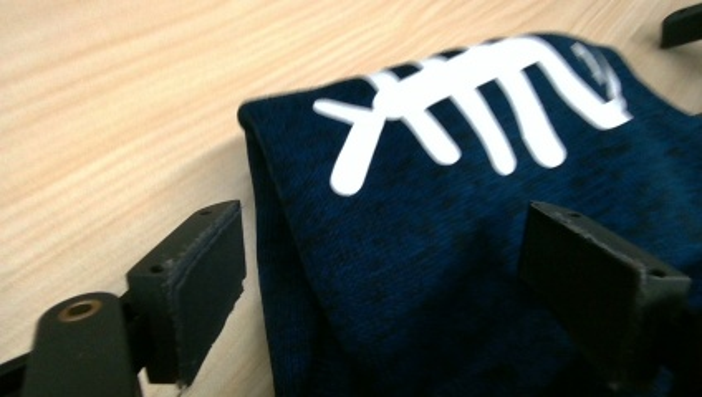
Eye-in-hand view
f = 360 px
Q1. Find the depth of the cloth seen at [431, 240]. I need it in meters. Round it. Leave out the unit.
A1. 0.10

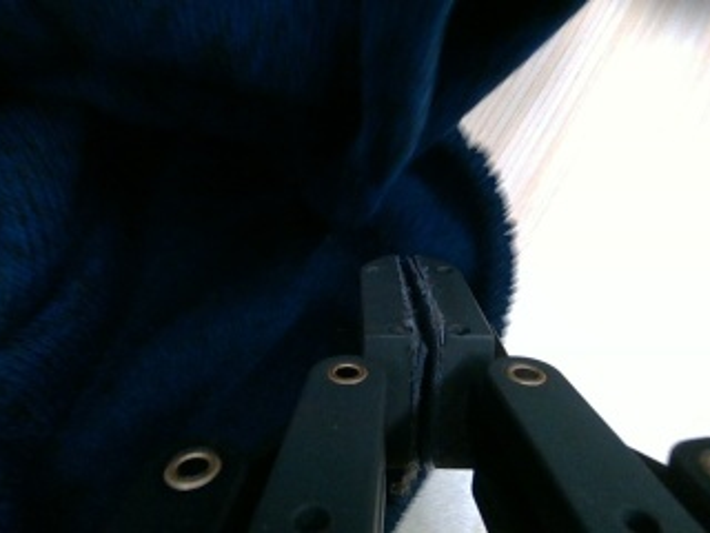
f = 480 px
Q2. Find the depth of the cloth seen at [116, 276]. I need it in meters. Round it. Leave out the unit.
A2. 0.11

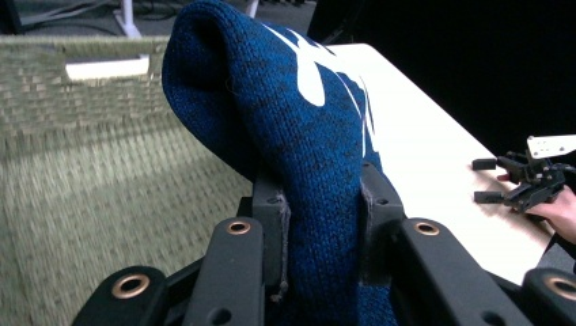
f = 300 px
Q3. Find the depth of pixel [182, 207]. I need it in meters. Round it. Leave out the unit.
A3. 0.33

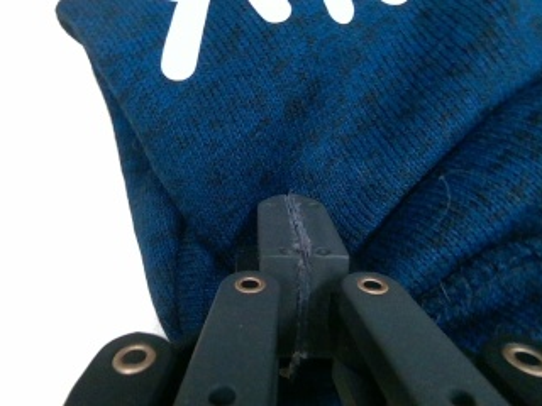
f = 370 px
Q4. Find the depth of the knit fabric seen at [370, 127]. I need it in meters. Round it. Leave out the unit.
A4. 0.13

